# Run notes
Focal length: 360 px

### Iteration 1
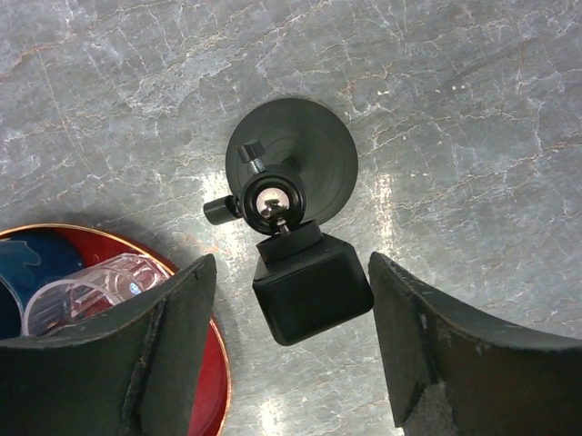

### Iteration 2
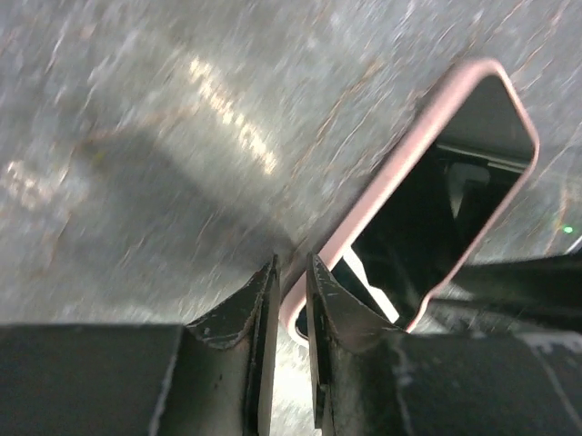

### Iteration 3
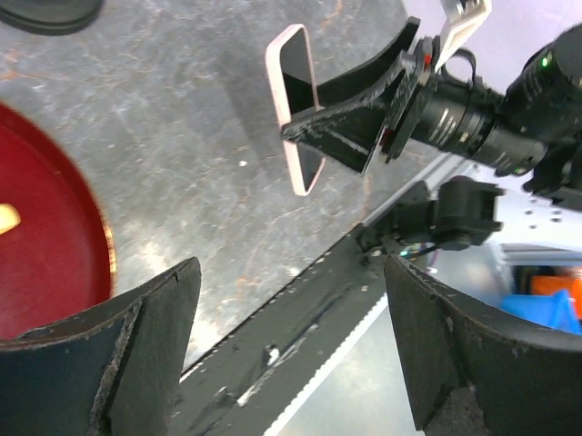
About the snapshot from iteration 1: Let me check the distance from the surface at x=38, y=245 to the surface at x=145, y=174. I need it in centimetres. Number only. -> 10.8
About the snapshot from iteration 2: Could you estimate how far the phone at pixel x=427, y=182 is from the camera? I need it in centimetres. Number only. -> 16.7
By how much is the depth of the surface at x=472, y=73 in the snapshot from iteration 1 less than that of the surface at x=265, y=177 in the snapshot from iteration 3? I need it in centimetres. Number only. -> 13.6
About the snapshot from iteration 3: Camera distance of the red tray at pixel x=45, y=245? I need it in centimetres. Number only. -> 28.3
